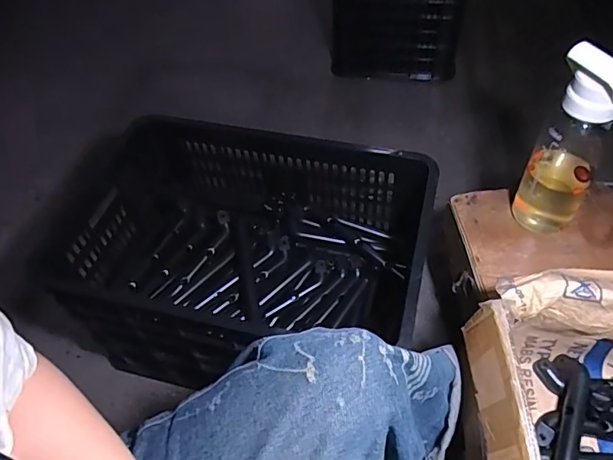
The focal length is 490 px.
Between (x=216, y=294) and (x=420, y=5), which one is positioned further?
(x=420, y=5)

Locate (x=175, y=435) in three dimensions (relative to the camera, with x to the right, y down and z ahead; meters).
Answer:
(-0.112, 0.176, 0.419)

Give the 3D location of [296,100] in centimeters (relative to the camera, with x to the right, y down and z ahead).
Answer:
(-2.9, -38.2, 143.2)

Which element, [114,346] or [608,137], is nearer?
[114,346]

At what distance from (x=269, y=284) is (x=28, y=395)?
0.49 metres

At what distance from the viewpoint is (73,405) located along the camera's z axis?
34.2 cm

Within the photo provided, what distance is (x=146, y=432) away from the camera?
44.4 cm

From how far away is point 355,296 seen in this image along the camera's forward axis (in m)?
0.83

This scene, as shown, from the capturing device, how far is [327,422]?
0.38 metres

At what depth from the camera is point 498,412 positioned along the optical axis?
1.605 ft

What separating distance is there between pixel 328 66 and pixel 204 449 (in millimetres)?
1321

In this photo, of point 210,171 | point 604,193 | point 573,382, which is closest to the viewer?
point 573,382

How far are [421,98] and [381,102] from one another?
11.4 cm

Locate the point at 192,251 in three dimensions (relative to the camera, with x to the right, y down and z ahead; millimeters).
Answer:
(-196, 36, 845)

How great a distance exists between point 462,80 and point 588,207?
2.285 ft

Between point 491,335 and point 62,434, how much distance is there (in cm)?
41.4

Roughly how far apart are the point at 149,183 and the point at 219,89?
57.5cm

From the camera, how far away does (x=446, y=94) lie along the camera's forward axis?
132.4 centimetres

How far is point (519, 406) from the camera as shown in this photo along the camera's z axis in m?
0.46

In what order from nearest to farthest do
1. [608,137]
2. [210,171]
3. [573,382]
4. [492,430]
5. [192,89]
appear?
[492,430] → [573,382] → [210,171] → [608,137] → [192,89]

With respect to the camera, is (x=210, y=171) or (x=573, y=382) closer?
(x=573, y=382)

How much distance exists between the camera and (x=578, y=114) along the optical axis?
589mm

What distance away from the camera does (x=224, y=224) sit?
852mm
